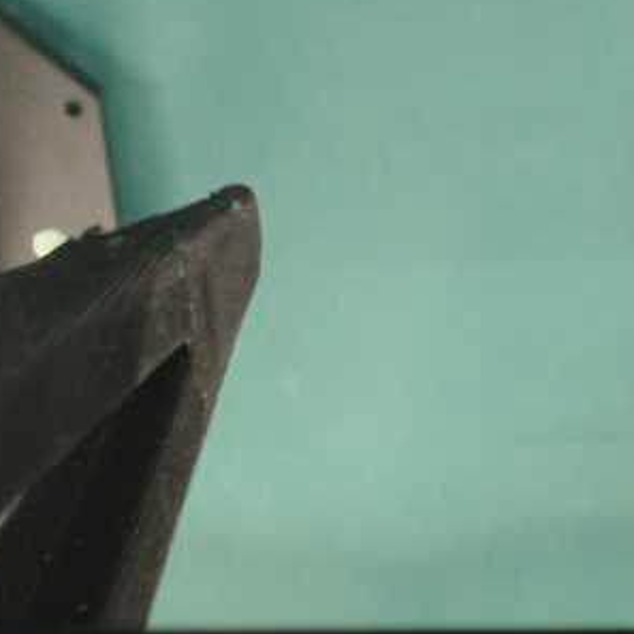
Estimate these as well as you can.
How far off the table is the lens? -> Roughly 378 mm
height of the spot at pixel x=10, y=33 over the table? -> Roughly 21 mm
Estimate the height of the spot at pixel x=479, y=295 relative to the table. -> Roughly 0 mm
